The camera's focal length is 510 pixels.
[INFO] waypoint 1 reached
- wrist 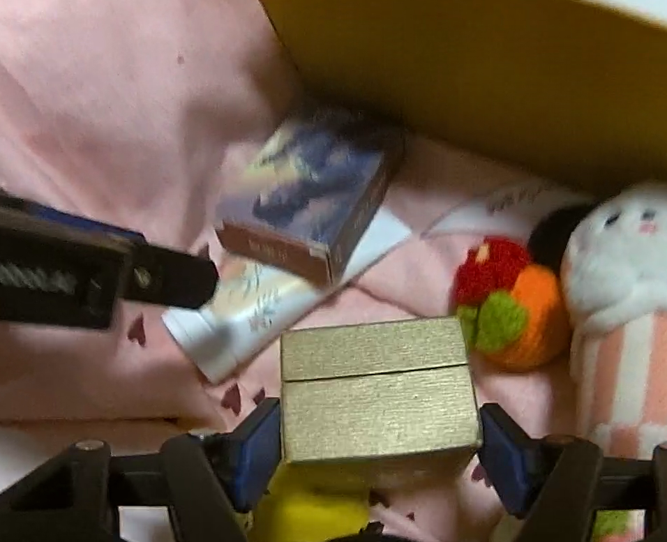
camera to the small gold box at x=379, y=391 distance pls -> 5 inches
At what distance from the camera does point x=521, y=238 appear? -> 9 inches
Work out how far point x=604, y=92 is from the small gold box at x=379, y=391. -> 5 inches
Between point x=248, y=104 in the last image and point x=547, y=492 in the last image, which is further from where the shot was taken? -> point x=248, y=104 in the last image
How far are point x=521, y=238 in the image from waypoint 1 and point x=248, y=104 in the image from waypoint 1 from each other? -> 6 inches
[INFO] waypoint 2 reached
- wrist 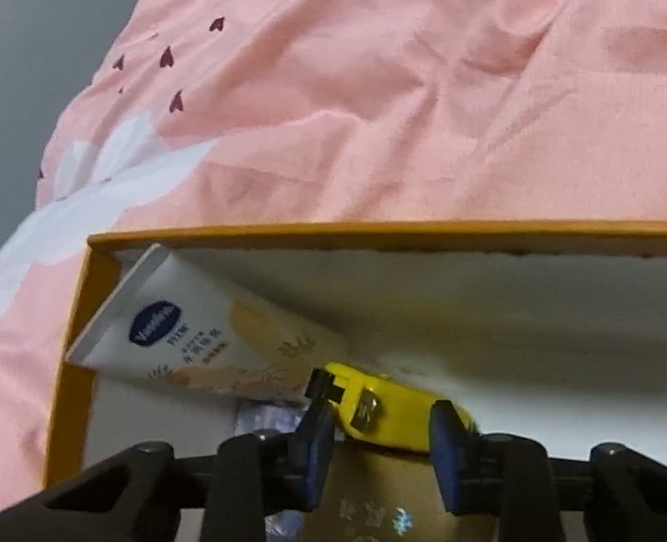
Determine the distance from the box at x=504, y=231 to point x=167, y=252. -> 4 inches
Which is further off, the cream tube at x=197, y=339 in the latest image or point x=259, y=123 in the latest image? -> point x=259, y=123 in the latest image
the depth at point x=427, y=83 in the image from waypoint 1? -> 8 inches
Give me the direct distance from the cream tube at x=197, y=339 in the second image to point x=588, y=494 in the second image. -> 5 inches
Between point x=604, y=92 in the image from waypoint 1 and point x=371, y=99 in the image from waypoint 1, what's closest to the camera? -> point x=604, y=92 in the image from waypoint 1
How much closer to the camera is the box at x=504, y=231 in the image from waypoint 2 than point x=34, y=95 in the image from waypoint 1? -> 4 inches
